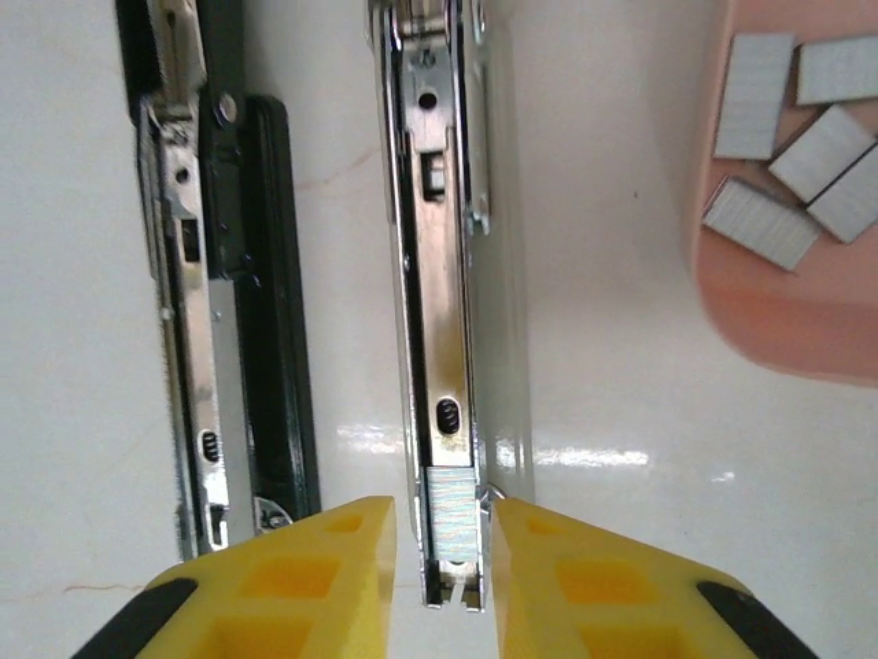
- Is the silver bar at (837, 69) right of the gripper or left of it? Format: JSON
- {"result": "right"}
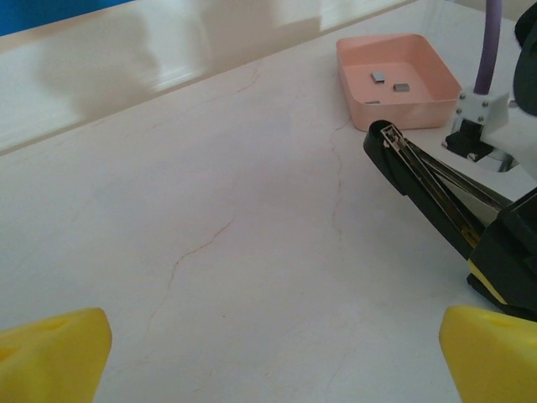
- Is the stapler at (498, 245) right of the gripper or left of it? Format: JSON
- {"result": "right"}
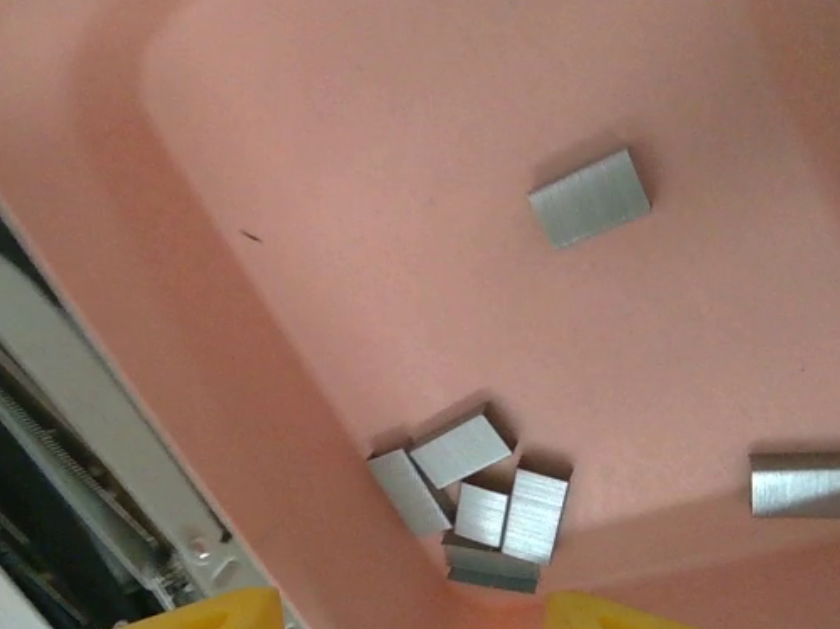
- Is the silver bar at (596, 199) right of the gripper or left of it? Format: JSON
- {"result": "right"}
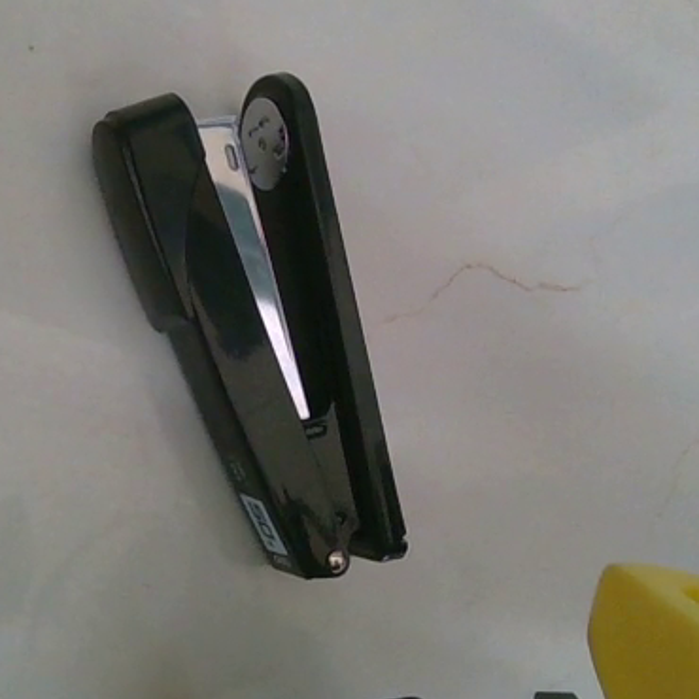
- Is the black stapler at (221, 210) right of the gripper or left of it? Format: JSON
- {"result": "left"}
